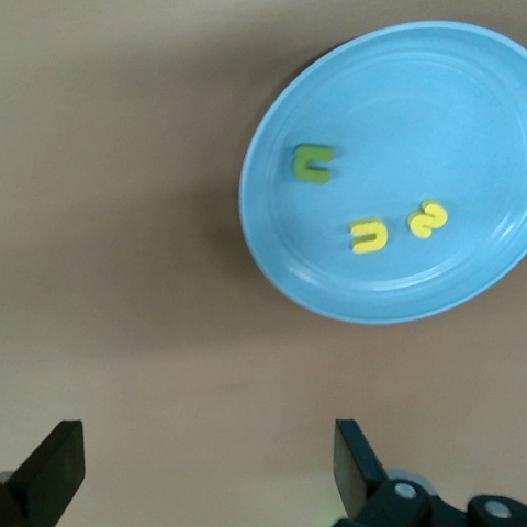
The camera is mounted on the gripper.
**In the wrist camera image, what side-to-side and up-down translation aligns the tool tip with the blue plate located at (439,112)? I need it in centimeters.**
right by 12.9cm, then up by 14.6cm

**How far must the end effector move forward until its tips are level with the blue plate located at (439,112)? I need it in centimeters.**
9.7cm

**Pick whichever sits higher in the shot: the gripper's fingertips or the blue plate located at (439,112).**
the blue plate located at (439,112)

